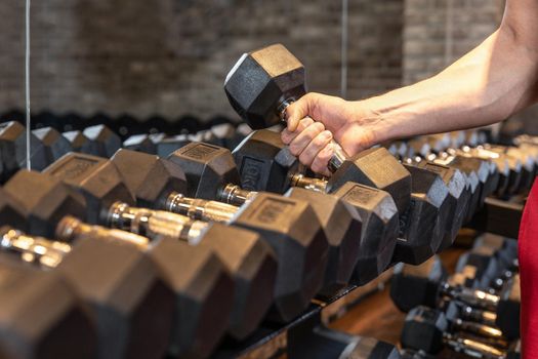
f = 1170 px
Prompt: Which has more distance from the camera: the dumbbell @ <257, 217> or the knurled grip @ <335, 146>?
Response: The knurled grip.

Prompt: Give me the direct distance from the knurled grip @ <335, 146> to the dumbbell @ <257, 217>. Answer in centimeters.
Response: 39.2 cm.

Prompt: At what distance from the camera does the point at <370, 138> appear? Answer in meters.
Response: 1.620 m.

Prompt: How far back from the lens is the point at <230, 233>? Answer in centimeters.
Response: 114.3 cm.

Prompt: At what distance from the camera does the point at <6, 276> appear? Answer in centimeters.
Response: 100.2 cm.

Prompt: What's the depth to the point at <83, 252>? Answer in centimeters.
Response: 104.9 cm.

